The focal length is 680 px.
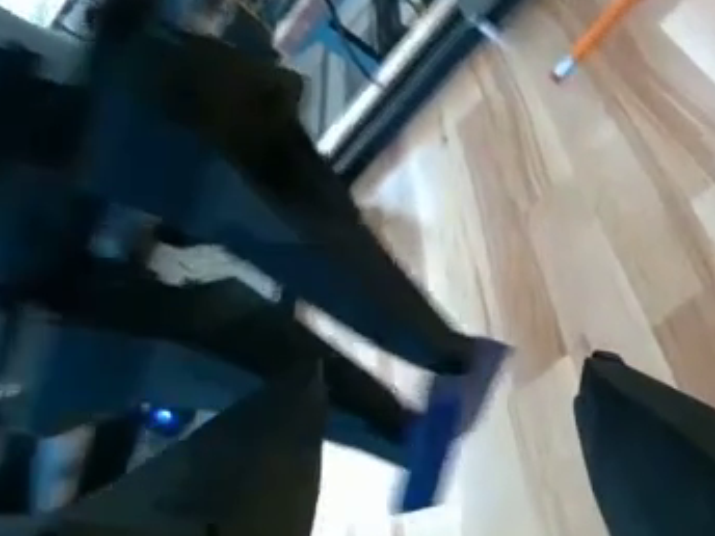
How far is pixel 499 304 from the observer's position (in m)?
0.405

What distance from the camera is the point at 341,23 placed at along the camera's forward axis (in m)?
1.677

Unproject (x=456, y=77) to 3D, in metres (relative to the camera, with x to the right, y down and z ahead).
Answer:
(0.094, -0.179, 0.631)

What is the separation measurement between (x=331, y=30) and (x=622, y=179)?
4.572 feet

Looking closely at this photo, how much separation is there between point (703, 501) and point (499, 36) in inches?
22.80

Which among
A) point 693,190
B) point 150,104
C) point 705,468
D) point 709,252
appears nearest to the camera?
point 705,468

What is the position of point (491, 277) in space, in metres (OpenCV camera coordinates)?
(0.086, 0.006, 0.425)

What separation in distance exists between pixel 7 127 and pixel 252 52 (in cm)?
5.1

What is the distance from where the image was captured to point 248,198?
0.415 feet

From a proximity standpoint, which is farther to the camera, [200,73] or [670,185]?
[670,185]

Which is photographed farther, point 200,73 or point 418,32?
point 418,32

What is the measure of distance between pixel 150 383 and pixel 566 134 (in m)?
0.355

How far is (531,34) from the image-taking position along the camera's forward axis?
545 millimetres

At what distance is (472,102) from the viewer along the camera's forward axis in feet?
1.881

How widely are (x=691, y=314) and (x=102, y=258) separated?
24.3 cm

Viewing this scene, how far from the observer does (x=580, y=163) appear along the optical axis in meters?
0.404

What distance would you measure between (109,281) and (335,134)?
2.146 feet

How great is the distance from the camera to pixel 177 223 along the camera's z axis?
13.0 centimetres

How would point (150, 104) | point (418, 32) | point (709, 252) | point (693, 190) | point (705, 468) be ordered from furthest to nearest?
1. point (418, 32)
2. point (693, 190)
3. point (709, 252)
4. point (150, 104)
5. point (705, 468)

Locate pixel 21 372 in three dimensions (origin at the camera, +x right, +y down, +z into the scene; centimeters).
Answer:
(-7.1, 2.2, 14.6)

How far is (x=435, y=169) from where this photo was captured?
571 mm

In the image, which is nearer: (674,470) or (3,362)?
(674,470)

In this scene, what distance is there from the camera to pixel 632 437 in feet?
0.274
